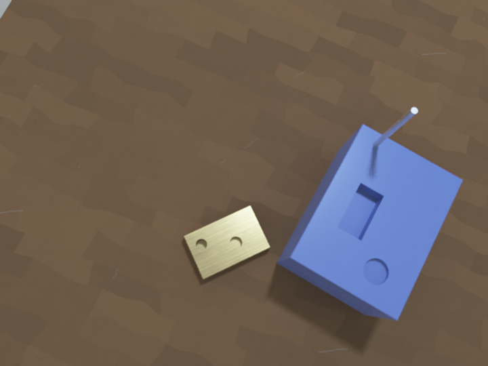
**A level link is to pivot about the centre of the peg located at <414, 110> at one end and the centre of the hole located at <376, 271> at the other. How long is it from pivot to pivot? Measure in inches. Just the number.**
3.8

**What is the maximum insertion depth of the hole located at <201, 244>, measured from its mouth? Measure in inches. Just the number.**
0.4

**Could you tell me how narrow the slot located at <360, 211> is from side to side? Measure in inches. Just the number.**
0.8

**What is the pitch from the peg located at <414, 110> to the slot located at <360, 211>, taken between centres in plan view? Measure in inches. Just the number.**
2.1

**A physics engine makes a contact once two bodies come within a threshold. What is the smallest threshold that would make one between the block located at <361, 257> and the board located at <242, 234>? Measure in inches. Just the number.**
0.5

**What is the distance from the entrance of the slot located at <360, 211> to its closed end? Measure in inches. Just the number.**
0.5

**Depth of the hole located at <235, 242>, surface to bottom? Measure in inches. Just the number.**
0.2

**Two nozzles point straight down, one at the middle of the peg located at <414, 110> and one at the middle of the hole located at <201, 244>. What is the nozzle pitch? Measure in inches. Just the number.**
6.0

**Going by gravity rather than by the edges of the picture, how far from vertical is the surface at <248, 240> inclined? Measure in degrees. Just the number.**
90

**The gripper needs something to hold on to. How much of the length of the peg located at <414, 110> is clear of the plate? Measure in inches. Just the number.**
2.7

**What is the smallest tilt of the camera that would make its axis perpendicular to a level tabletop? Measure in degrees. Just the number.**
14

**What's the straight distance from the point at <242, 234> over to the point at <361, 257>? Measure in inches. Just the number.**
4.1

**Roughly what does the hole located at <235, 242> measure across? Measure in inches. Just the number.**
0.4

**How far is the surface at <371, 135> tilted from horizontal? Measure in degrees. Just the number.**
0

